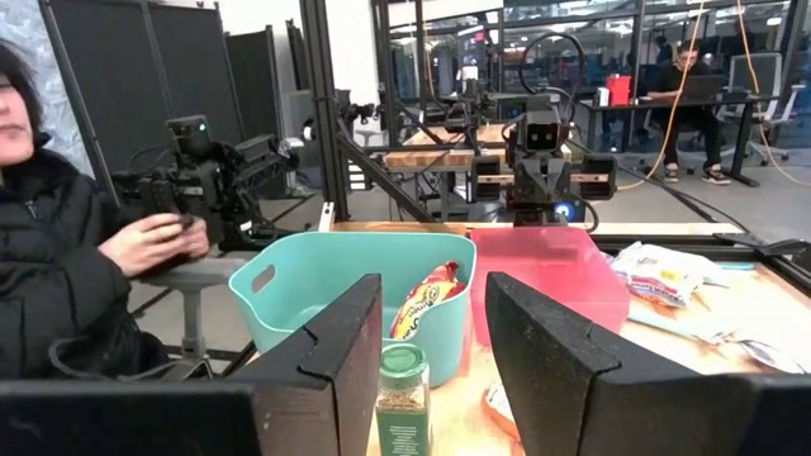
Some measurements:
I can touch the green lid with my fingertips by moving 1.0 centimetres to the left, 16.5 centimetres down and 17.4 centimetres forward.
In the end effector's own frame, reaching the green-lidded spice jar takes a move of 1.0 centimetres to the left, 19.0 centimetres down and 15.8 centimetres forward.
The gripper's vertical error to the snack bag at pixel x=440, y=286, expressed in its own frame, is 17.2 centimetres down.
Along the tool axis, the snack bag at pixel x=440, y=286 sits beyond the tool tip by 31.6 centimetres.
